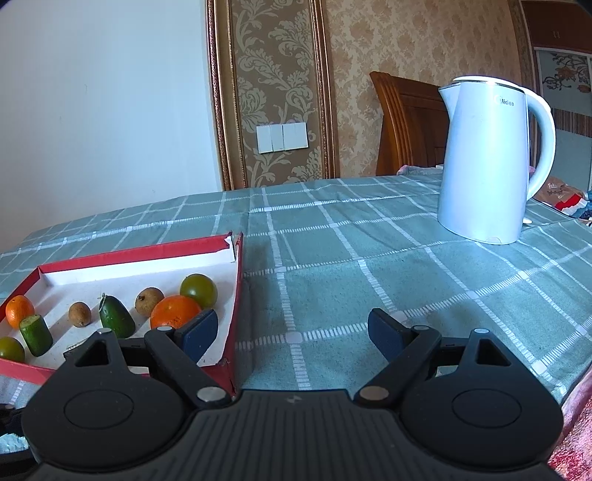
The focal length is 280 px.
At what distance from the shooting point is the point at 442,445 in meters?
0.037

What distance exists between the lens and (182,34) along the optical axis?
65.2cm

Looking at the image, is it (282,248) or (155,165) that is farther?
(155,165)

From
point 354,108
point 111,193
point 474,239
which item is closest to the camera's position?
point 474,239

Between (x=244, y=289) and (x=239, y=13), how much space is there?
0.858 meters

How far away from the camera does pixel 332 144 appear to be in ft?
3.072

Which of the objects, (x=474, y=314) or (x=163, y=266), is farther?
(x=163, y=266)

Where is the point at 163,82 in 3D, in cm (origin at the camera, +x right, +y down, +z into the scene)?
(-41.3, -52.5, 69.9)

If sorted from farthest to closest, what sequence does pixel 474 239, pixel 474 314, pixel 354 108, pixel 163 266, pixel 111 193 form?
pixel 354 108 > pixel 111 193 > pixel 474 239 > pixel 163 266 > pixel 474 314

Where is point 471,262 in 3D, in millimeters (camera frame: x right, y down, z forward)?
(212, 19, 281)

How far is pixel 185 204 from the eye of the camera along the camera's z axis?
22.03 inches

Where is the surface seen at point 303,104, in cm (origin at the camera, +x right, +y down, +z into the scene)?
(3.4, -47.2, 83.7)

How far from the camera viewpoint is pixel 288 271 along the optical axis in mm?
299

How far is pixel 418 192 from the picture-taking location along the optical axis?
0.534 metres

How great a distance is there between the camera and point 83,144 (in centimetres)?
66.0

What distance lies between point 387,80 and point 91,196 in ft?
3.865

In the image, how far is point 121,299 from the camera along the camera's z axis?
0.260m

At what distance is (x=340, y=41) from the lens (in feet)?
2.750

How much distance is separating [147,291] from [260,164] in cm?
69.3

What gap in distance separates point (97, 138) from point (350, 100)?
920mm

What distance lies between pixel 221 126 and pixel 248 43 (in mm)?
293

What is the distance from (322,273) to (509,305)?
20.1cm

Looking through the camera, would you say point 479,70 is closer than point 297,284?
No
